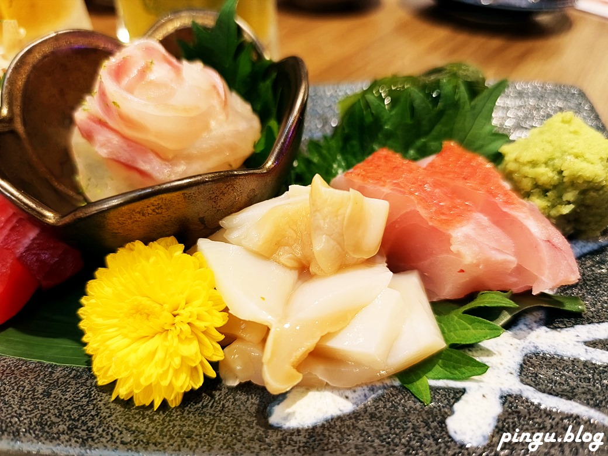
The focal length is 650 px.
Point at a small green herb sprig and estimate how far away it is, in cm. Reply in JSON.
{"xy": [408, 121], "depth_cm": 18.6}
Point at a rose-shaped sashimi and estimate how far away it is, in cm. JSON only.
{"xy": [157, 123], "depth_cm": 15.3}
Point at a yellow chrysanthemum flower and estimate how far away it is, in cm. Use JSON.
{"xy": [152, 322], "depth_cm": 13.2}
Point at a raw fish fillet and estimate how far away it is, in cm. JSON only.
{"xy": [460, 225], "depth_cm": 14.7}
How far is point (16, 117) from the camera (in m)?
0.165
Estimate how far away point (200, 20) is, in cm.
19.6
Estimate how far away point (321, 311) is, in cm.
13.5
